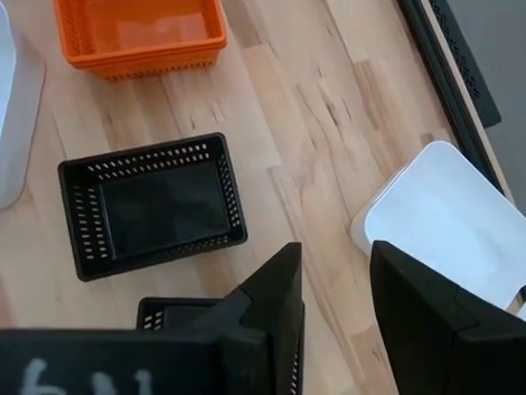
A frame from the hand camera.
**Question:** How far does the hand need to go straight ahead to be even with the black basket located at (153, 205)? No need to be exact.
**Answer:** 26 cm.

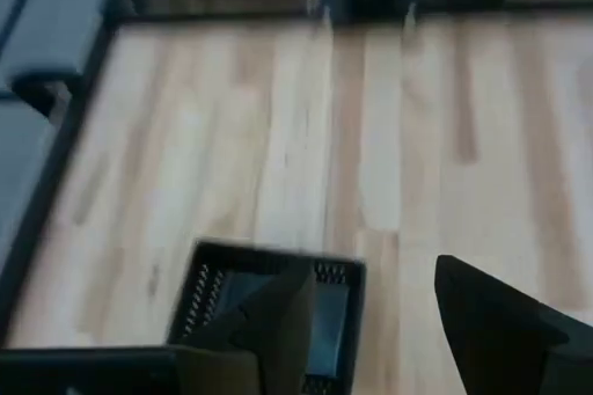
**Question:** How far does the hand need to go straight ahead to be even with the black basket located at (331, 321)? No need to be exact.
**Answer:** 20 cm.

